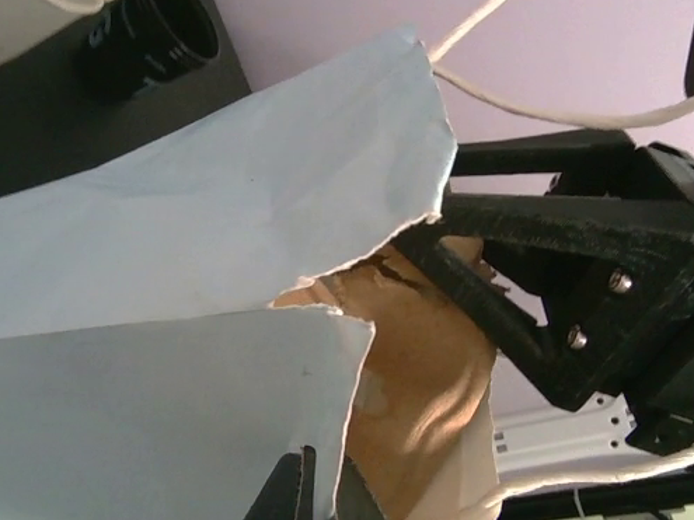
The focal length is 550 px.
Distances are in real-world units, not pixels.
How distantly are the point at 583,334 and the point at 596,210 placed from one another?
0.035m

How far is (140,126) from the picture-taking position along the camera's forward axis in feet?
1.747

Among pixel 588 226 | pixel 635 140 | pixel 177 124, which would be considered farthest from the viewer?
pixel 635 140

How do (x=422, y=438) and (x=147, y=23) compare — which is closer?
(x=422, y=438)

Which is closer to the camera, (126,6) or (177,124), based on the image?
(126,6)

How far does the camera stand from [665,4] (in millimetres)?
646

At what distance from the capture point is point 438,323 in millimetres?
177

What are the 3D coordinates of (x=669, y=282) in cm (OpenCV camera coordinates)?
(8.1, 0.6, 14.3)

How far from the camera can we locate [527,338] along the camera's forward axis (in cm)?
16.9

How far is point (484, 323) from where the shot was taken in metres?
0.172

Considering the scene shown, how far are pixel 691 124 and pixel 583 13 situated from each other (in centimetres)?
17.8

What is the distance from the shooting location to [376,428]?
0.562 ft

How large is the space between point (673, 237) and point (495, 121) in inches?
24.53

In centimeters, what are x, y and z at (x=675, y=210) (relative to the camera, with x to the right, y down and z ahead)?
(8.6, -1.3, 15.0)

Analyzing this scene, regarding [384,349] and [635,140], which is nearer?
[384,349]

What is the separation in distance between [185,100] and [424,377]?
53.8 cm

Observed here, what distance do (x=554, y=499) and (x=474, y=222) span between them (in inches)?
26.61

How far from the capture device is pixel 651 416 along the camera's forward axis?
15.9 centimetres

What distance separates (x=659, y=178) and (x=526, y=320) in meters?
0.059

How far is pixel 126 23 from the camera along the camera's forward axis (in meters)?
0.446

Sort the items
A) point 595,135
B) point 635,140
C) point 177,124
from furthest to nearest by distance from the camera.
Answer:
point 635,140 > point 177,124 > point 595,135

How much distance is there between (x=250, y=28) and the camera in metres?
0.817

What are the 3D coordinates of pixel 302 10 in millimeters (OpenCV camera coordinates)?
(-64, -350, 788)
